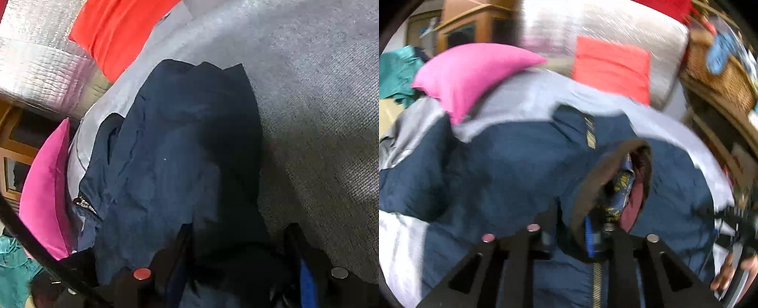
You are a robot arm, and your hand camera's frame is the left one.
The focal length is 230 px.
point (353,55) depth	0.10 m.
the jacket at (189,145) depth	0.12 m.
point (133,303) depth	0.06 m.
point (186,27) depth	0.27 m.
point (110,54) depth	0.62 m.
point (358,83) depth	0.09 m.
